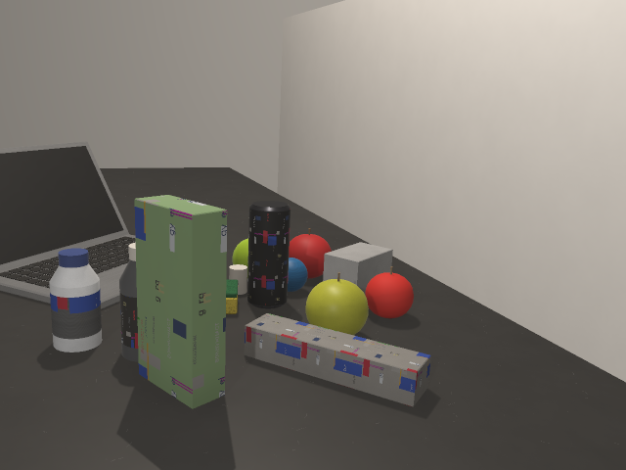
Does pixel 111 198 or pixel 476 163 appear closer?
pixel 111 198

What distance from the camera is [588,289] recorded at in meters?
0.90

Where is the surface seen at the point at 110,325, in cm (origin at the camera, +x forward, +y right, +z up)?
(68.4, -23.9, -10.7)

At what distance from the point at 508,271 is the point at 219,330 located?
0.68 m

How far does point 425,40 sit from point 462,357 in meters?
0.81

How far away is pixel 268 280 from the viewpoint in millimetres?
751

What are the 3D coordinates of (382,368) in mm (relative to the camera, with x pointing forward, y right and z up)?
(550, 65, -124)

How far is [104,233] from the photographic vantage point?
1.00 m

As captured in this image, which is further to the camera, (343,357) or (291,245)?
(291,245)

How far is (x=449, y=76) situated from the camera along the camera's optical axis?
118.5 centimetres

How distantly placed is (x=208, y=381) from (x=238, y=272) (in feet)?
0.95

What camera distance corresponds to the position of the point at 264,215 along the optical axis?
73.1 cm

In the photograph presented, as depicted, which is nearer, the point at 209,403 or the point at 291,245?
the point at 209,403

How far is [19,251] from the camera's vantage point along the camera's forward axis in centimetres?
85.2

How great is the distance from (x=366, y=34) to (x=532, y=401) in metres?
1.14

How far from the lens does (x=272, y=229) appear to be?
736 millimetres

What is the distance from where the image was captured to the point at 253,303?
2.506 ft
